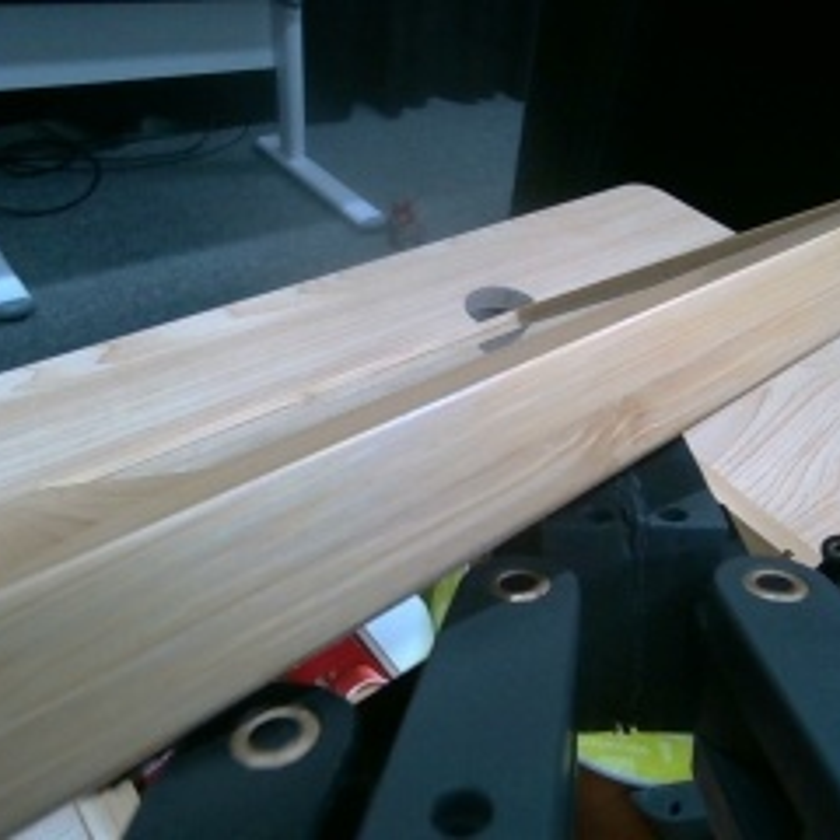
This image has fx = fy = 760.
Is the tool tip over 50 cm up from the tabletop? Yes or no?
No
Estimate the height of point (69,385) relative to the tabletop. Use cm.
0.0
